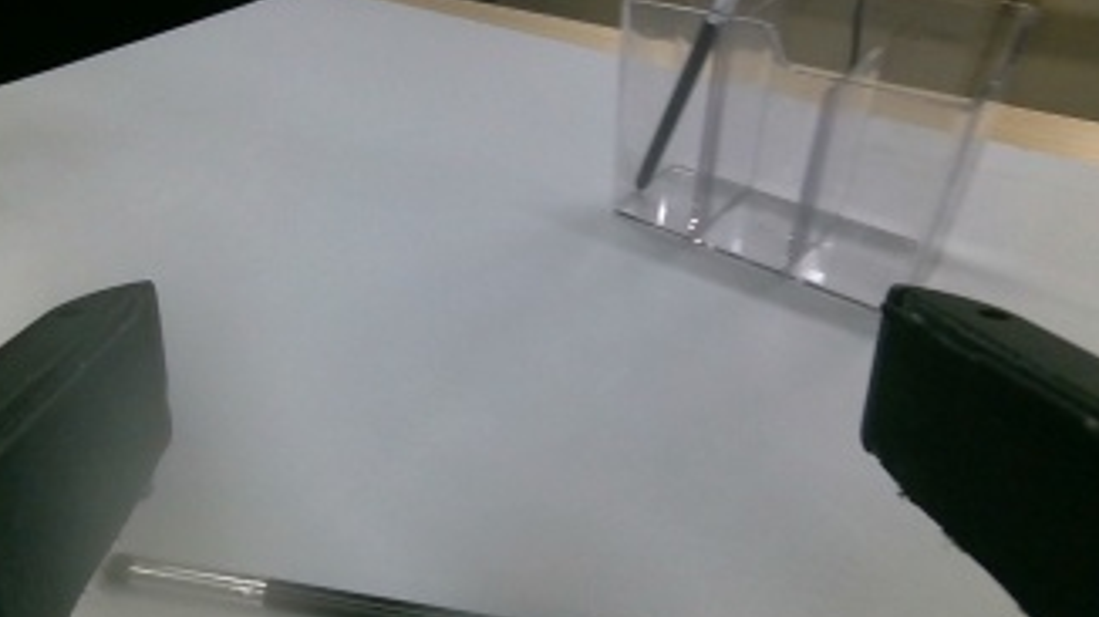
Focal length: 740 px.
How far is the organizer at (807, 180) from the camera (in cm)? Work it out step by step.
Real size ≈ 12.8 cm
Edge pixels: (617, 111), (971, 158)
Apparent size = √((971 − 617)² + (158 − 111)²) = 357 px
Depth = focal length × real size / apparent size = 740 × 12.8 / 357 = 26.5 cm
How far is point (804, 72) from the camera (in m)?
0.250
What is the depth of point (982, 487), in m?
0.074
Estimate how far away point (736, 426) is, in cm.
23.6
